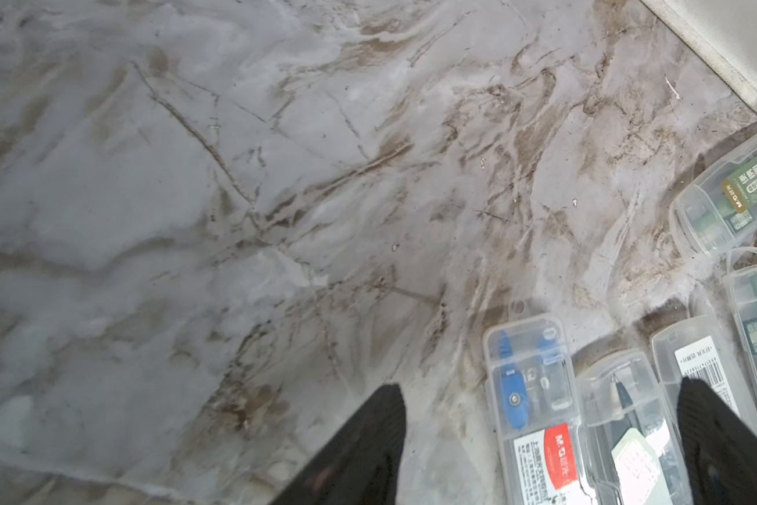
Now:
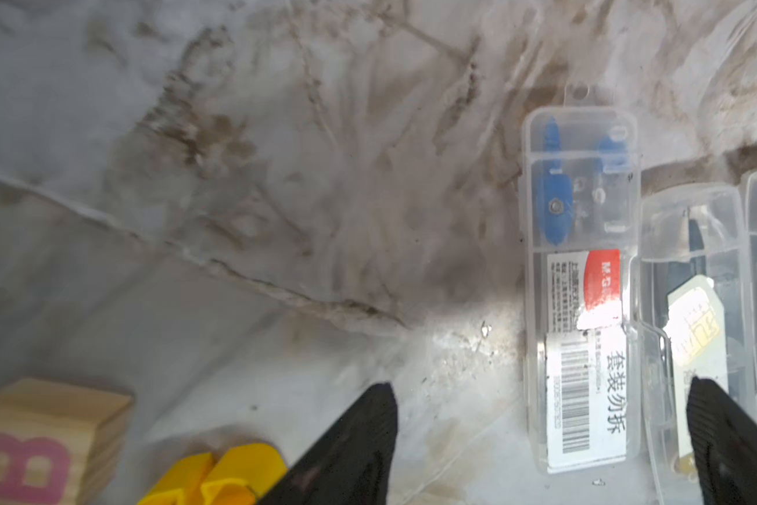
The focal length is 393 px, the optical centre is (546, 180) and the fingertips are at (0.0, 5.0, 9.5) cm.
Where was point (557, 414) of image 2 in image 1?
out of view
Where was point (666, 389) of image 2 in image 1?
out of view
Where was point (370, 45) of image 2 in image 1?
[370, 308]
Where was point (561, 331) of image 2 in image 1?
[534, 504]
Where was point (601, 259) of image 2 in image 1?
[554, 434]
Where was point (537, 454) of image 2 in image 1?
out of view
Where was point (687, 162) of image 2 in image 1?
[608, 336]
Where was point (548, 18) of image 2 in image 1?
[491, 260]
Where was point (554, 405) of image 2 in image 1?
out of view
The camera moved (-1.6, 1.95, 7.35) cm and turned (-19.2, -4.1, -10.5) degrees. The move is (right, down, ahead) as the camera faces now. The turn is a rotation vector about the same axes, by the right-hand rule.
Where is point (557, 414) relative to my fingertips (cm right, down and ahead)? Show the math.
Same point in image 1: out of view, so can't triangulate
Depth ~ 14.2 cm
Right of the camera ~ 0.4 cm
Down from the camera ~ 7.9 cm
Offset = (right, down, depth) - fingertips = (0.4, 7.9, 14.2) - (0.0, 5.0, 9.5) = (0.4, 2.9, 4.7) cm
Is that point where the fingertips would close? no
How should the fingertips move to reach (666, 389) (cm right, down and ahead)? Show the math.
Same point in image 1: out of view, so can't triangulate
Depth ~ 15.9 cm
Right of the camera ~ 4.9 cm
Down from the camera ~ 7.9 cm
Offset = (right, down, depth) - fingertips = (4.9, 7.9, 15.9) - (0.0, 5.0, 9.5) = (4.9, 2.9, 6.4) cm
Is that point where the fingertips would close? no
